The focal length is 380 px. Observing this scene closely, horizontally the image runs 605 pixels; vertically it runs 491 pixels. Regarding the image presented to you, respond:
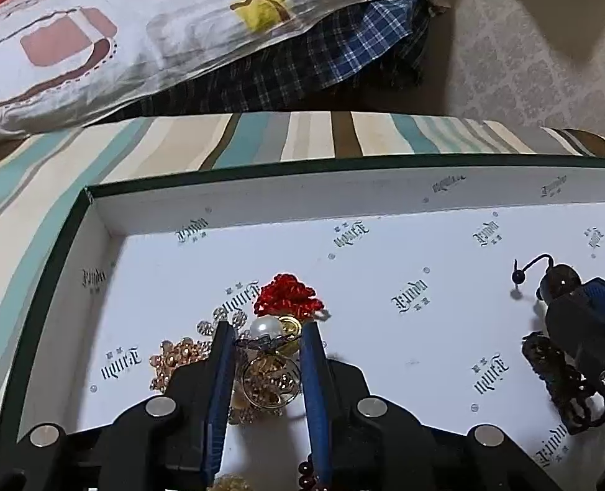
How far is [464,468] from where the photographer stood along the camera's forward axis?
0.07 meters

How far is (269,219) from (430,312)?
0.286ft

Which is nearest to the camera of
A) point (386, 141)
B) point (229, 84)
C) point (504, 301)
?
point (504, 301)

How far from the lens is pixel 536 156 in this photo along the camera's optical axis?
174mm

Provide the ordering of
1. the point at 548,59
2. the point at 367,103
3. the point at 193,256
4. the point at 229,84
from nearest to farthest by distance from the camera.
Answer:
1. the point at 193,256
2. the point at 229,84
3. the point at 548,59
4. the point at 367,103

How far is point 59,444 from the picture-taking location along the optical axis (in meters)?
0.06

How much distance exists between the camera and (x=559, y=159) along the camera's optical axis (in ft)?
0.57

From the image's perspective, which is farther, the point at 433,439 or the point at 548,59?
the point at 548,59

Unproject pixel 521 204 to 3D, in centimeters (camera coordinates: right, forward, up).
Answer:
(12.5, 19.1, 2.3)

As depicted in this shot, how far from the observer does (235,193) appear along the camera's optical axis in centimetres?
17.4

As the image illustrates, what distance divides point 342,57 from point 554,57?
44.9cm

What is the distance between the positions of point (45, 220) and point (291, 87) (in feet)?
1.61

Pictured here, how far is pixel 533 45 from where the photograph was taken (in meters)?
0.60

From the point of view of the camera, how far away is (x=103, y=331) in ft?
0.49

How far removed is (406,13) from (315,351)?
64.1 centimetres

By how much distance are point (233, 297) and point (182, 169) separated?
0.379ft

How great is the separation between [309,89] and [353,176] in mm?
501

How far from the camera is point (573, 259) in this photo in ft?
0.55

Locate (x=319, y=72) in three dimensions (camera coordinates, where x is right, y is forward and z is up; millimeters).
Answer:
(33, 608, 294)

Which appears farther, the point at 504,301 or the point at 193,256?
the point at 193,256

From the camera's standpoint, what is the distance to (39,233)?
192mm

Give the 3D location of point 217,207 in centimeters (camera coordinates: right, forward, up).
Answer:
(-4.0, 17.8, 1.8)

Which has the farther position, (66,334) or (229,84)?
(229,84)
